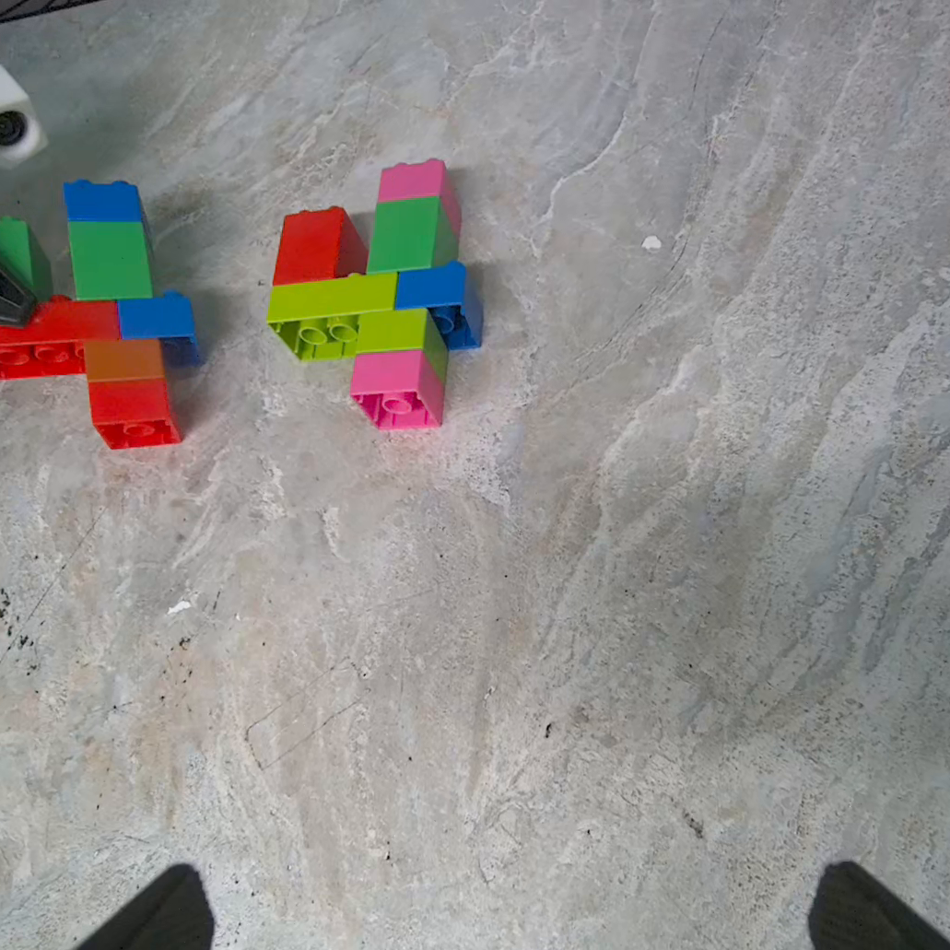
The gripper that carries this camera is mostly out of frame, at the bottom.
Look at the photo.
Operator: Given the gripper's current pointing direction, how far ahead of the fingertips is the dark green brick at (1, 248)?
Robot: around 253 mm
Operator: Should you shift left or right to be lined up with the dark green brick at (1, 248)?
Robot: left
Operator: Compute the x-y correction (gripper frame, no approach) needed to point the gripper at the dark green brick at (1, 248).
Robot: left: 234 mm, up: 74 mm
